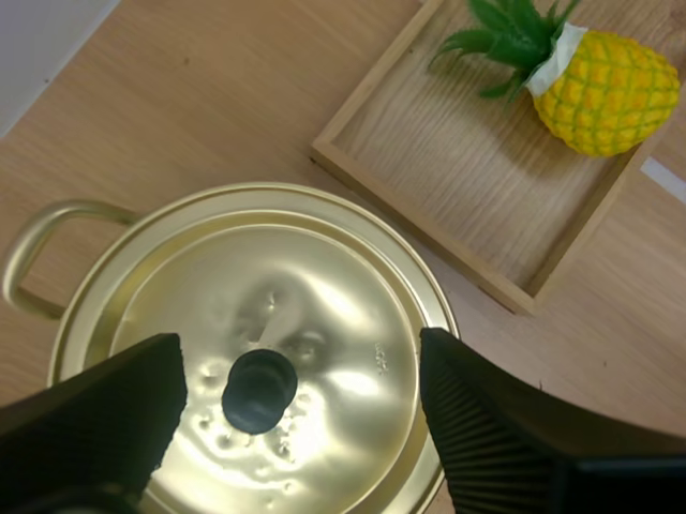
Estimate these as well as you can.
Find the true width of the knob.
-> 1.0 inches
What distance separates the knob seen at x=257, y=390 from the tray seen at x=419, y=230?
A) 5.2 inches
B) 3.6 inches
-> A
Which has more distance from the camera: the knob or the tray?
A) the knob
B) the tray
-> B
